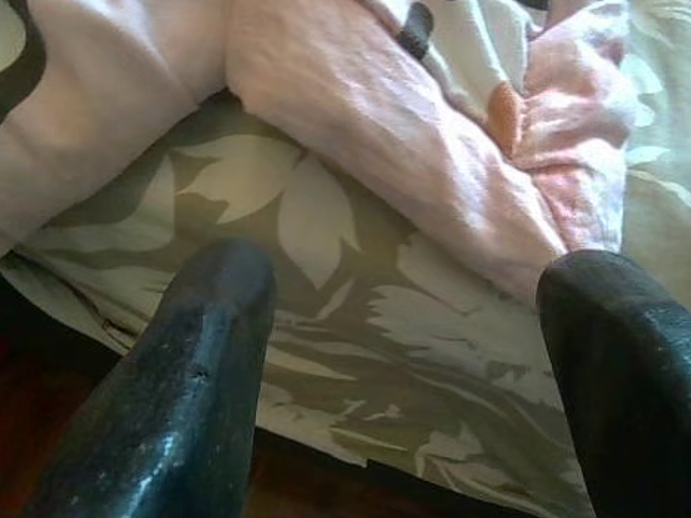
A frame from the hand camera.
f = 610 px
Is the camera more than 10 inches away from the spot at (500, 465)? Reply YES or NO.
YES.

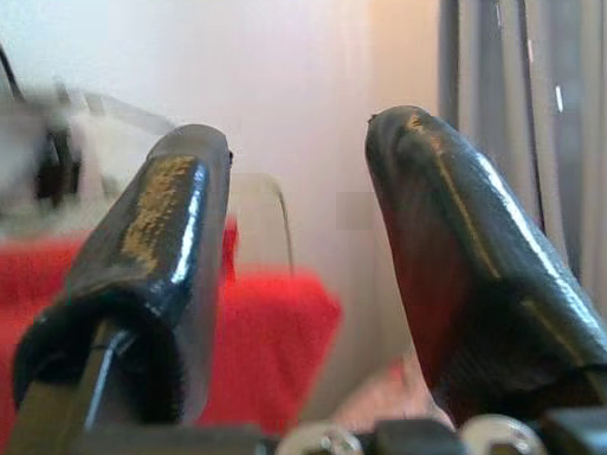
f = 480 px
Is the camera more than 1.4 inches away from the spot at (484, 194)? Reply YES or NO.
YES.

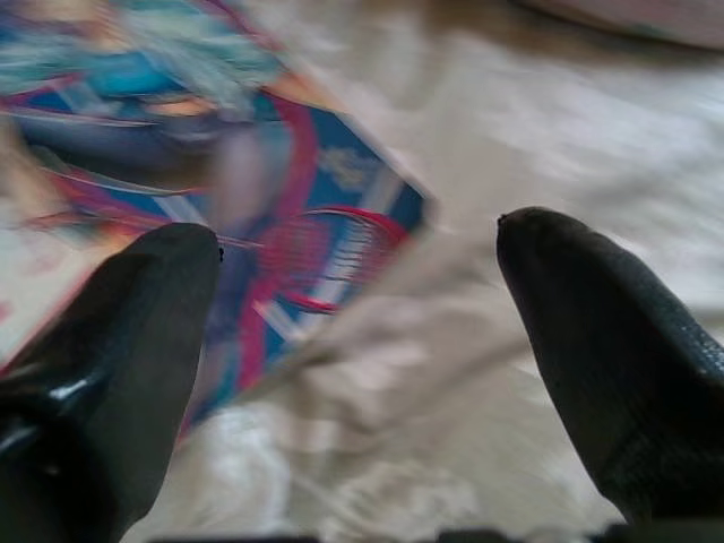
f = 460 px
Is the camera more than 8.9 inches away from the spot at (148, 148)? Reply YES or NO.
NO.

